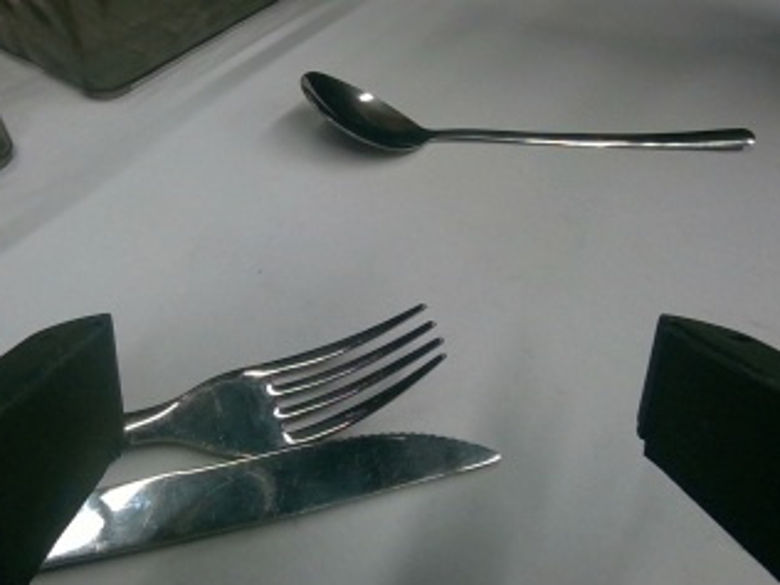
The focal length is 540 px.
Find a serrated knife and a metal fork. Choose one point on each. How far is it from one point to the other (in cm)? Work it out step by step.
Serrated knife: pixel (169, 509), depth ≈ 11.6 cm
Metal fork: pixel (230, 418), depth ≈ 13.0 cm
Difference across the image ≈ 2.0 cm
Depth difference = 13.0 - 11.6 = 1.4 cm
Distance = √(difference across the image² + depth difference²) = √(2.0² + 1.4²) = 2.4 cm
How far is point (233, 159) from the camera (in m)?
0.192
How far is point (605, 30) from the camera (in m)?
0.282
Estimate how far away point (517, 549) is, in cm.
12.0
